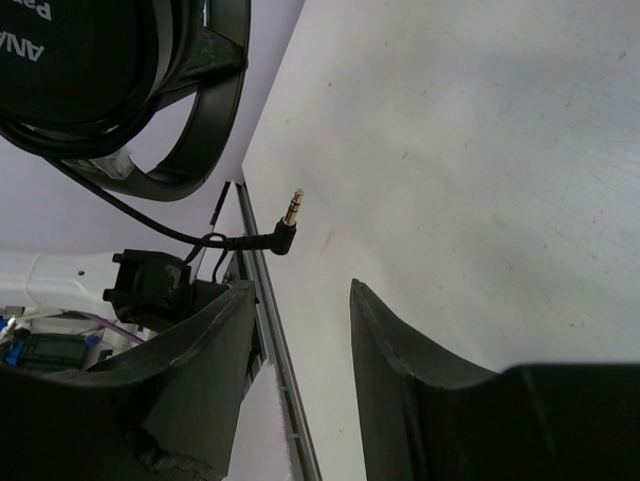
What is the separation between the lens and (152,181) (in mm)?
155

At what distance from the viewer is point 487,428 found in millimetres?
41

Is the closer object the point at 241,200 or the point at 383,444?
the point at 383,444

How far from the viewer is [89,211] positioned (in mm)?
736

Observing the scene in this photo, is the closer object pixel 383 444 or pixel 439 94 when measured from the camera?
pixel 383 444

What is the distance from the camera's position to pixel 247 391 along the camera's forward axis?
1.478 feet

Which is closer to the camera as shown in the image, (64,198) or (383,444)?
(383,444)

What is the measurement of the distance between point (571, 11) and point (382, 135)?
0.490 ft

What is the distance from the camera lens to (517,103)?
0.21m

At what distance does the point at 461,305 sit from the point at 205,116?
6.41 inches

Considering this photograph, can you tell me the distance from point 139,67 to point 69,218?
2.501ft

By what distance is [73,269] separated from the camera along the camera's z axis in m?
0.45

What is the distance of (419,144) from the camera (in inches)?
10.90

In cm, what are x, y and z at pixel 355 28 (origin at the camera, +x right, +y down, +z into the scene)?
(3.7, -21.7, 42.3)

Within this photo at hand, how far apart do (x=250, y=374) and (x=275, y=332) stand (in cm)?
6.7

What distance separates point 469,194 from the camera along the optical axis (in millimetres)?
225

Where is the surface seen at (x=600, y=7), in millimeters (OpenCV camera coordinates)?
(123, -102, 181)
